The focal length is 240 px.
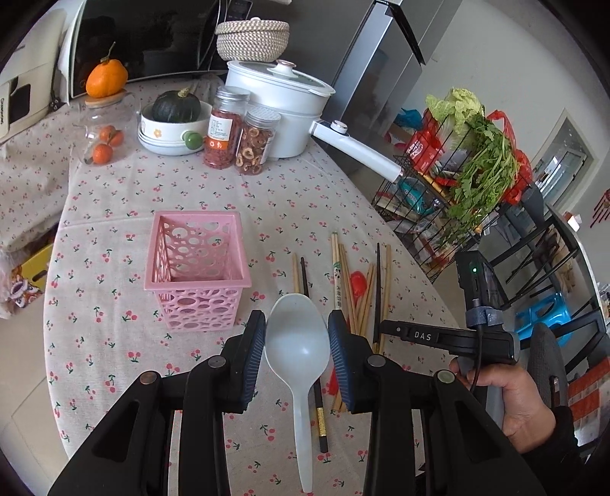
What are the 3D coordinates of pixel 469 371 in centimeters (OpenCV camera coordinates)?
(16.5, 10.9, 15.9)

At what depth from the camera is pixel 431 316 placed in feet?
1.13

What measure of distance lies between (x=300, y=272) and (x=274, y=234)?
74mm

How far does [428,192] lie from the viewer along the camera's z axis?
0.50 metres

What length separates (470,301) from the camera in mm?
175

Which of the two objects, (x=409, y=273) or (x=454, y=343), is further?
(x=409, y=273)

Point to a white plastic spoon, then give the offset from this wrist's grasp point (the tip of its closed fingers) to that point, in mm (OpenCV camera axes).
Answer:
(299, 366), offset (1, 26, -9)

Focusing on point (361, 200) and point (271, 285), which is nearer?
point (271, 285)

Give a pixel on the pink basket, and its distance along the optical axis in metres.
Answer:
(198, 267), 0.242 metres

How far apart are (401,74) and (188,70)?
2.890 ft

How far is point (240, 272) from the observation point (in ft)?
0.57

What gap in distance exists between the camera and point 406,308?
0.34m

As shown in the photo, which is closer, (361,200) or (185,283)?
(185,283)

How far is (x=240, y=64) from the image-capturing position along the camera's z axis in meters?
0.34

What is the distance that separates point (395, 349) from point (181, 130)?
19.38 inches

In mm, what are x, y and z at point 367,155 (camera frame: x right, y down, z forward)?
(144, -213, 439)

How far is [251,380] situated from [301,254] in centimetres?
27.3

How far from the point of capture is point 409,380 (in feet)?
0.22

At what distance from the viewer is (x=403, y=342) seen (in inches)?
11.73
